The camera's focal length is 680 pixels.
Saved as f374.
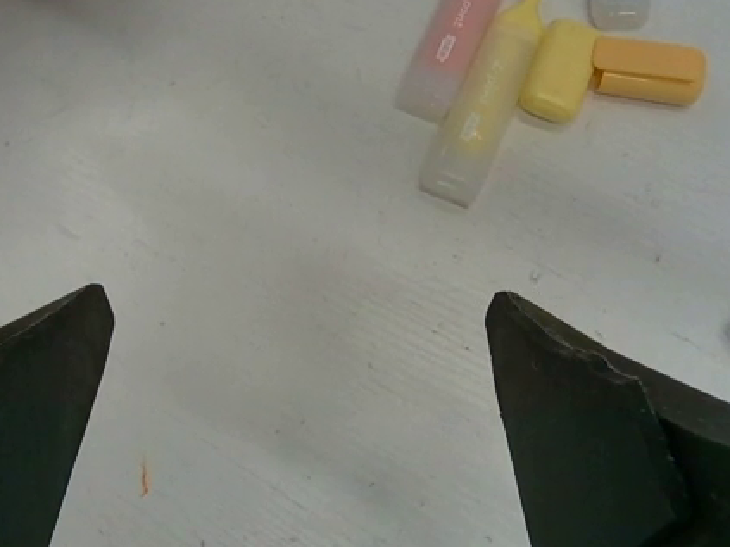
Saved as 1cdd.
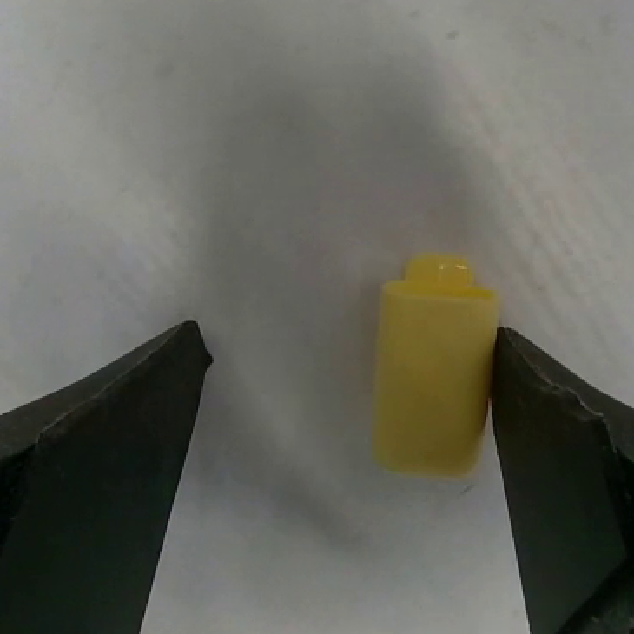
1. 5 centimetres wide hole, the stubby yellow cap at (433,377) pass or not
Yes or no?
yes
